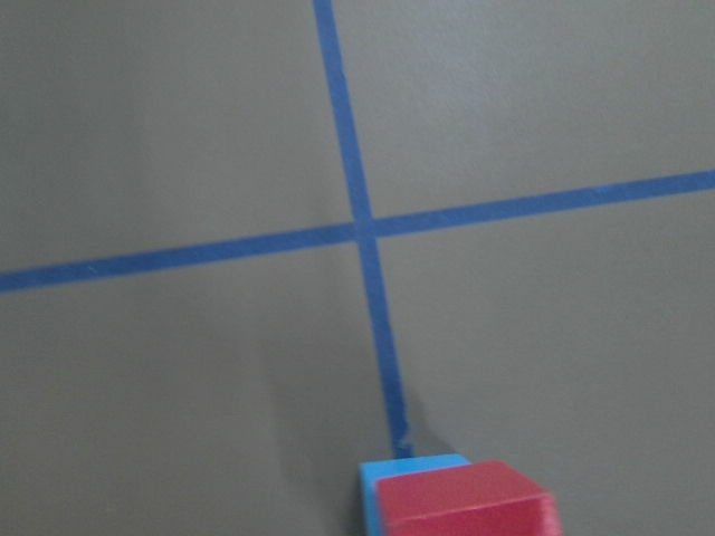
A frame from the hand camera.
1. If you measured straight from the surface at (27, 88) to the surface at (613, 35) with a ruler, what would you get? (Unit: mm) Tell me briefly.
About 313 millimetres.
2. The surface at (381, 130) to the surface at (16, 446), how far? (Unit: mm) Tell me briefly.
About 236 millimetres.
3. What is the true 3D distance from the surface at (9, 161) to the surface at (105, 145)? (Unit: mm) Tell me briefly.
49 millimetres
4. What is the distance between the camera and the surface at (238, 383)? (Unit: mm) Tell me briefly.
252 millimetres, roughly.
